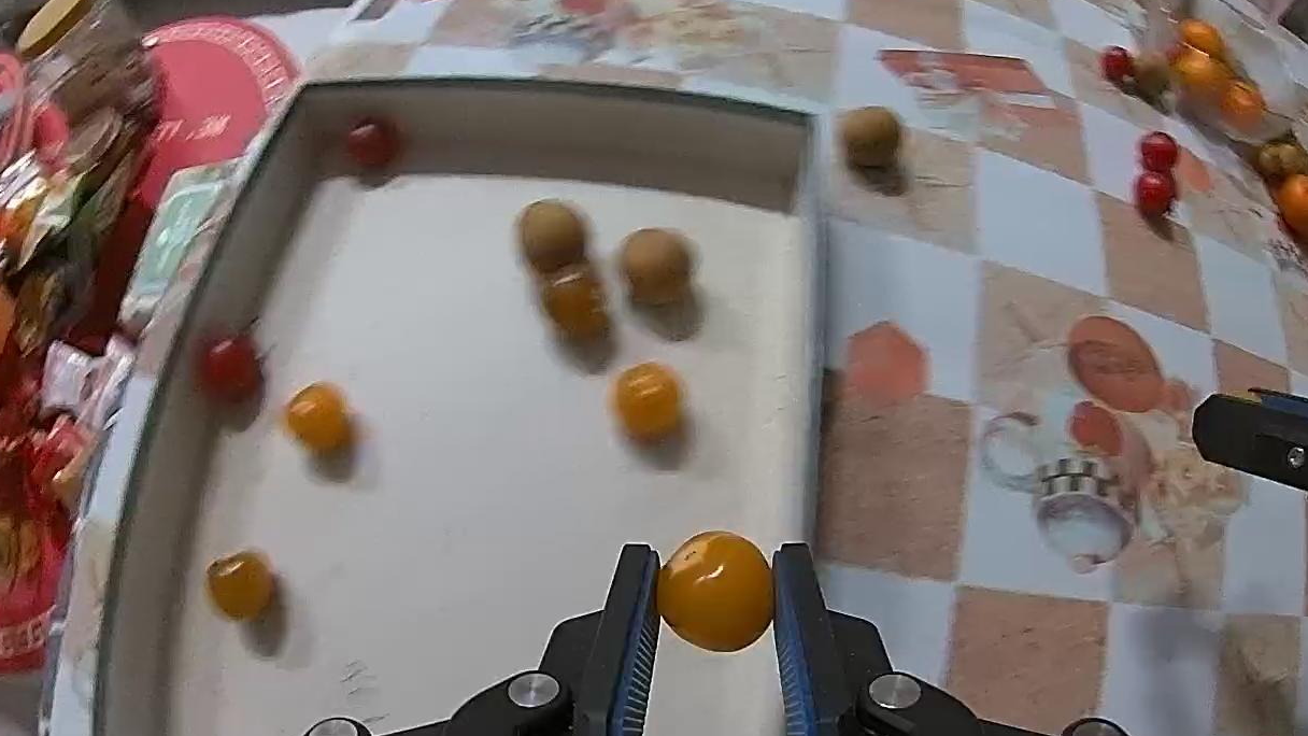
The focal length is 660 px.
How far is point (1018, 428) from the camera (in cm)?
22.5
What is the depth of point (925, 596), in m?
0.201
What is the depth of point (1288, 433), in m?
0.122
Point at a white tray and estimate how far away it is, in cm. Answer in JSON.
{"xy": [492, 495], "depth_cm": 19.3}
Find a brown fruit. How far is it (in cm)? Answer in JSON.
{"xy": [551, 228], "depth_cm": 20.5}
